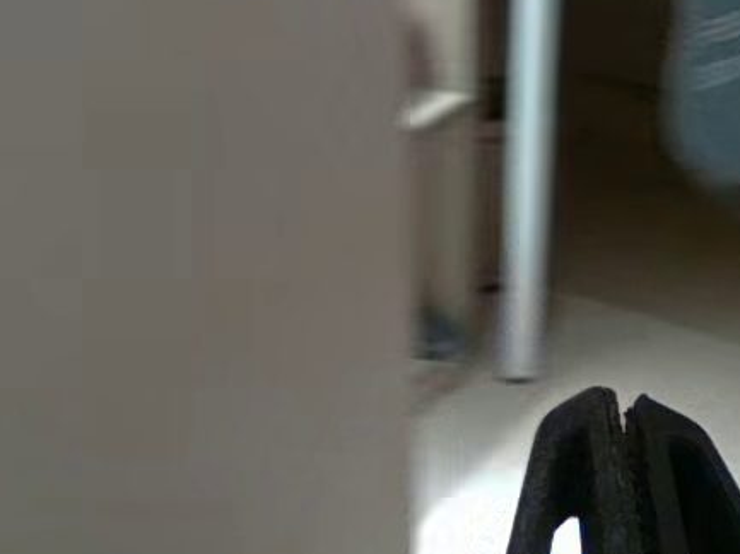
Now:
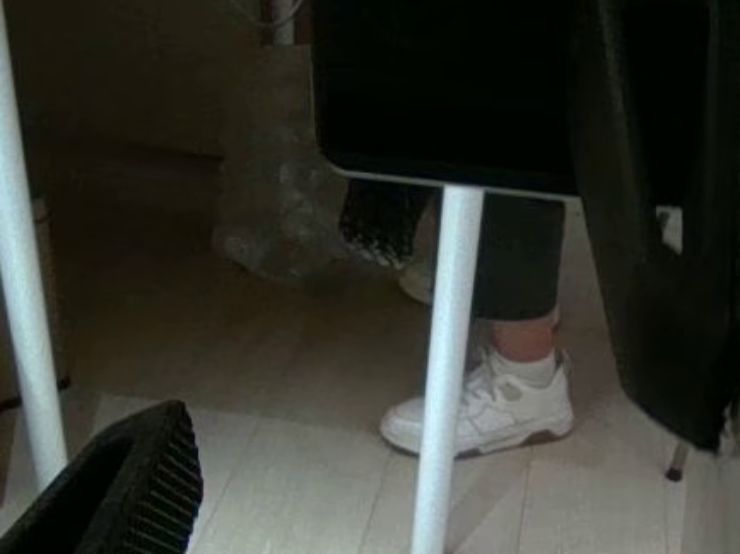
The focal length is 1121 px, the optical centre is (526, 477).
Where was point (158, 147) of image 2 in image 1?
[657, 87]
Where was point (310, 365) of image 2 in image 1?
out of view
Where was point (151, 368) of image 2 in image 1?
[615, 279]
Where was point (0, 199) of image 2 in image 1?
[525, 109]
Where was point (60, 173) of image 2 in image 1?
[569, 103]
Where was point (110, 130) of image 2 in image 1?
[618, 69]
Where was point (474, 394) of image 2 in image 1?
out of view
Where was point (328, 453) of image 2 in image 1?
out of view
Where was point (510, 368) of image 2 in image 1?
out of view
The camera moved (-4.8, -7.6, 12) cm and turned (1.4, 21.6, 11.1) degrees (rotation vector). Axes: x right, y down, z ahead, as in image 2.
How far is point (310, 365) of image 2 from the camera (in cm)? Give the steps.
Same point in image 1: out of view, so can't triangulate
Depth ≈ 171.5 cm
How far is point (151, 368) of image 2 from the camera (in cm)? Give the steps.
Same point in image 1: (615, 279)
Lens distortion: small
Corrected for the turn = (615, 279) rotated by (-1.4, -21.6, -11.1) degrees = (145, 327)
Parallax in y = 327 − 368 = -41 px
Pixels from centre = 327 − 477 = -150 px
Depth = (focal length × move down − pixels from centre × move ahead) / parallax = (1121 × (-7.6) − (-150) × 12) / (-41) = (-8519.6 − (-1800)) / (-41) = -6719.6 / (-41) = 163.9 cm
